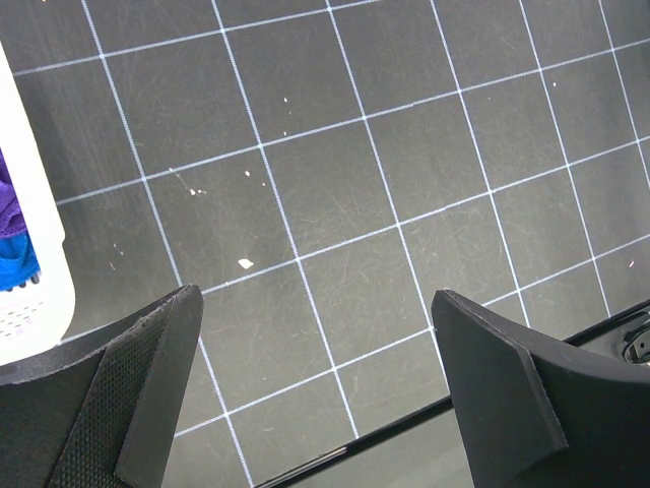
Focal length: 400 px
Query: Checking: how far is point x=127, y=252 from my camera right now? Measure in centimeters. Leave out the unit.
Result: 33.4
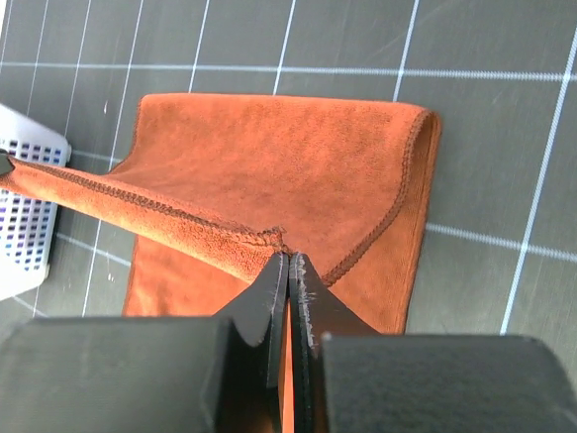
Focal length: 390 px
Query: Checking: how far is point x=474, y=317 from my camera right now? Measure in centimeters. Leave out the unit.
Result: 25.2
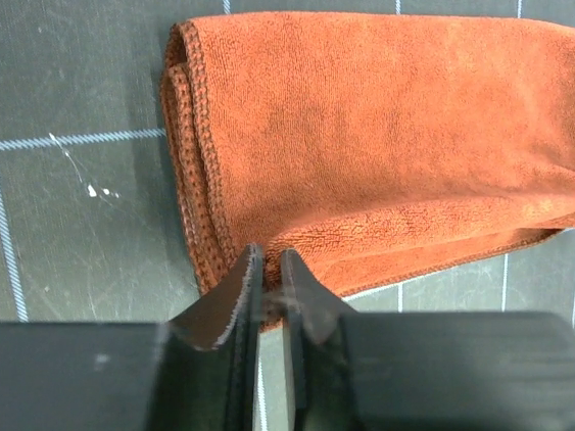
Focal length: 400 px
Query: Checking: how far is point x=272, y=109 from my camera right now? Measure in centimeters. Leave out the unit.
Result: 18.3
